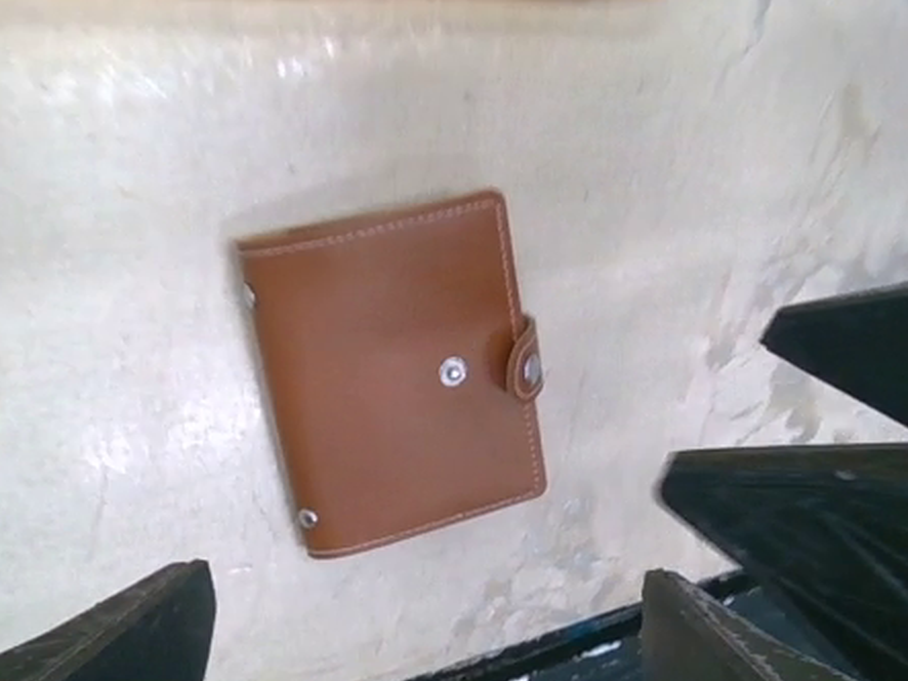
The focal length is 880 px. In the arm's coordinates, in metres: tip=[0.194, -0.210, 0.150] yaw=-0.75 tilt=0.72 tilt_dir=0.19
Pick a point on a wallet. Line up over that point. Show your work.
Wallet: at (400, 392)
Spot straight below the gripper: (226, 407)
Offset right in the picture ~ 0.049 m
Offset up in the picture ~ 0.003 m
Picture right, in the arm's axes = (cos(yaw), sin(yaw)) = (cos(-0.75), sin(-0.75)) = (0.732, -0.682)
Picture up, in the arm's axes = (-sin(yaw), cos(yaw)) = (0.682, 0.732)
Move = offset right * picture right + offset up * picture up = 0.049 * (0.732, -0.682) + 0.003 * (0.682, 0.732) = (0.038, -0.031) m
Goal = tip + move = (0.194, -0.210) + (0.038, -0.031) = (0.232, -0.241) m
Distance to move = sqrt(0.038**2 + (-0.031)**2) = 0.049 m
Already lined up (within 0.02 m)? 0.049 >= 0.02, so no
